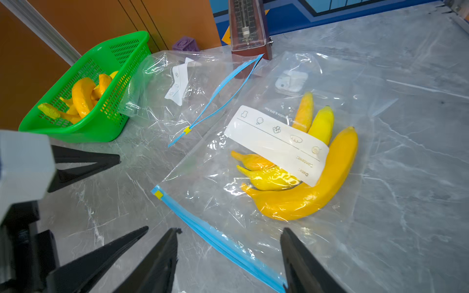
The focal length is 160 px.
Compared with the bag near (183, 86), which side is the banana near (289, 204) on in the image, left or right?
Right

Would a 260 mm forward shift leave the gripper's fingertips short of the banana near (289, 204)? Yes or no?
No

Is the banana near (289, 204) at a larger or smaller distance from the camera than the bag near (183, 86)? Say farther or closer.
Closer

